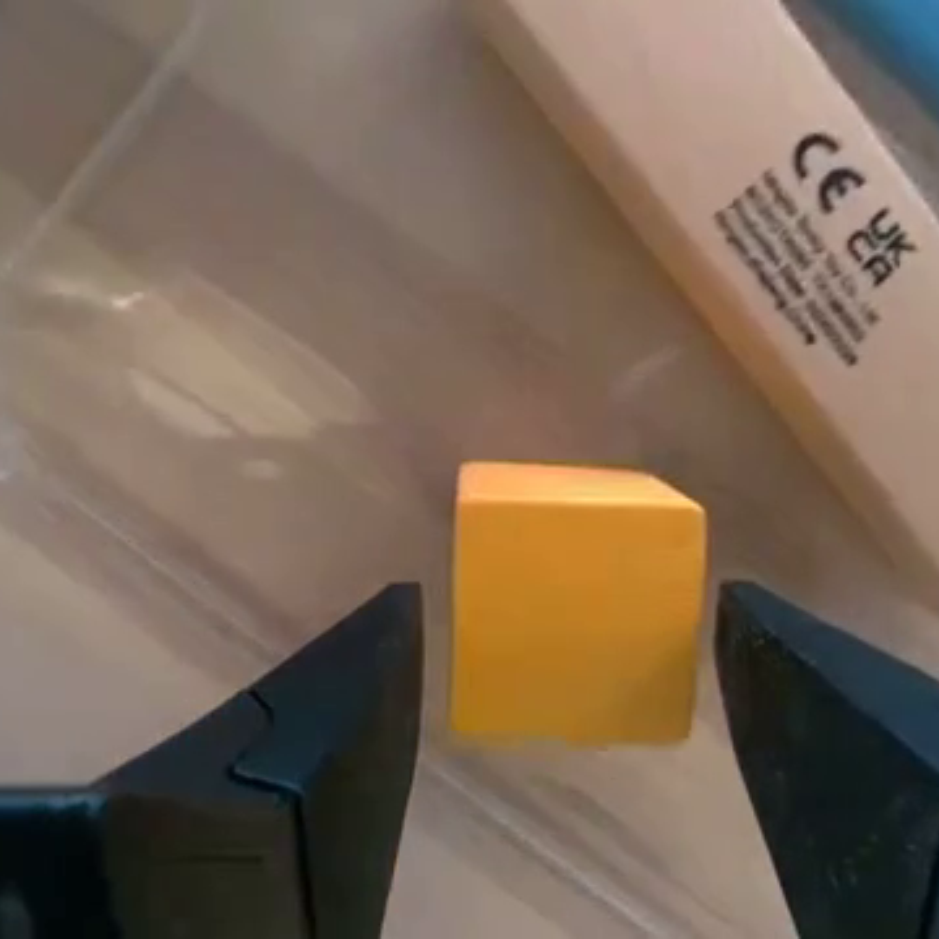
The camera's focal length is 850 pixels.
Picture this frame reflected across its horizontal center line. On which side of the pale wooden bar at (794, 288), left or right, does the orange-yellow cube at (577, 580) land? Return JSON.
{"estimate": "left"}
Which direction, right or left, would you tug the pale wooden bar at (794, 288) to get it farther from the middle of the image? Return JSON.
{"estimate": "right"}
